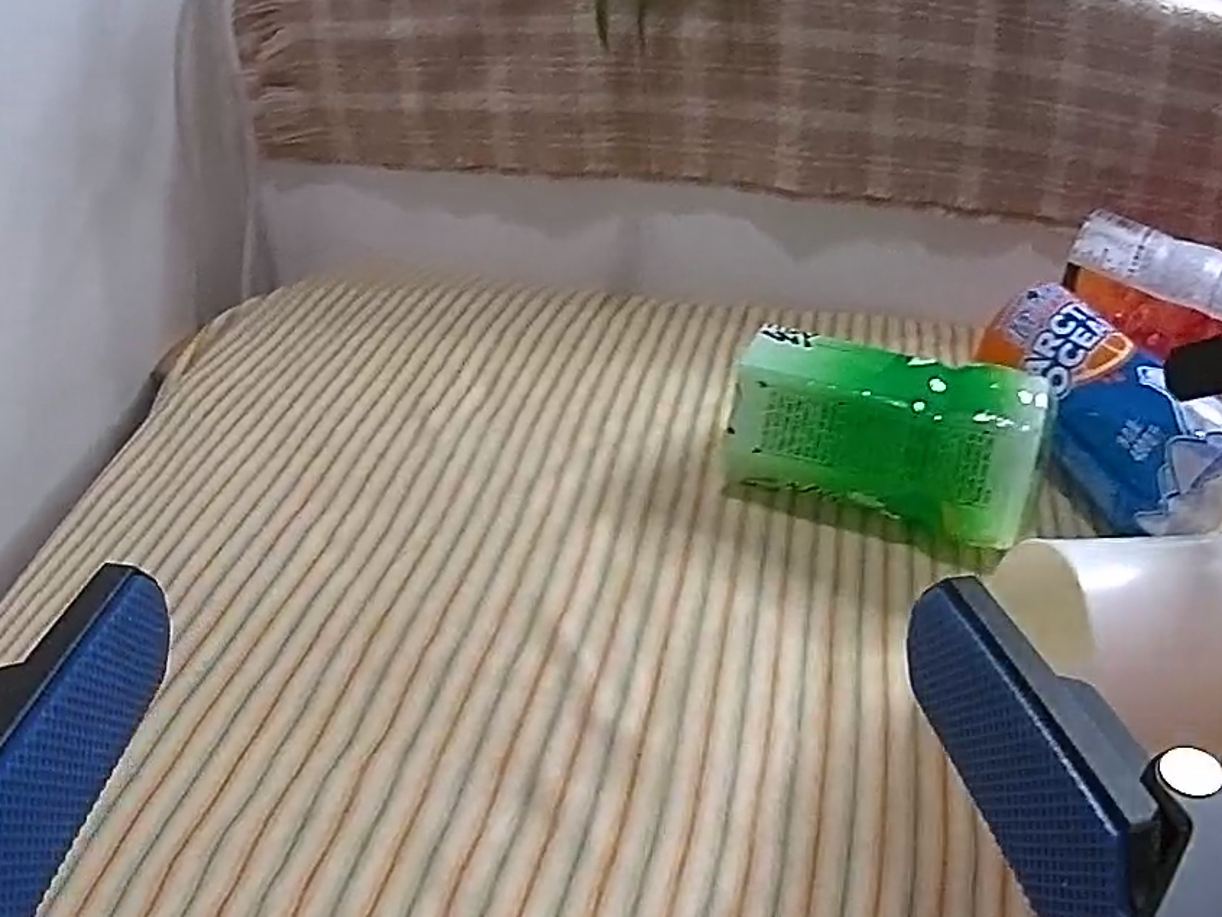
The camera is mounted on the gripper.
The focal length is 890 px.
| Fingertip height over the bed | 13.0 cm |
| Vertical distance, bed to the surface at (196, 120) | 9.7 cm |
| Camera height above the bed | 22.4 cm |
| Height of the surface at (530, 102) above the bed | 10.4 cm |
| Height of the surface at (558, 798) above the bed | 0.0 cm |
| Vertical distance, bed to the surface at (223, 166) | 6.7 cm |
